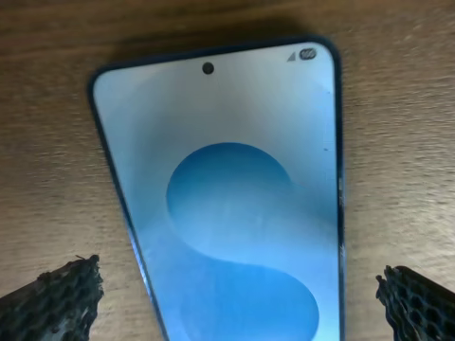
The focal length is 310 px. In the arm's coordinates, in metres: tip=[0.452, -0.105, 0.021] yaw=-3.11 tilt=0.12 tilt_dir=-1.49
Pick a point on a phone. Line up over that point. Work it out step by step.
Phone: at (218, 117)
Going straight down, the gripper lands at: (244, 248)
Offset right in the picture ≈ -0.009 m
Offset up in the picture ≈ 0.047 m
Picture right, in the arm's axes = (cos(yaw), sin(yaw)) = (cos(-3.11), sin(-3.11)) = (-1.000, -0.032)
Picture up, in the arm's axes = (-sin(yaw), cos(yaw)) = (0.032, -1.000)
Move = offset right * picture right + offset up * picture up = -0.009 * (-1.000, -0.032) + 0.047 * (0.032, -1.000) = (0.011, -0.047) m
New position = tip + move = (0.452, -0.105) + (0.011, -0.047) = (0.463, -0.152) m
Distance to move = sqrt(0.011^2 + (-0.047)^2) = 0.048 m
Lined up before the move (within 0.02 m)? 0.048 >= 0.02, so no
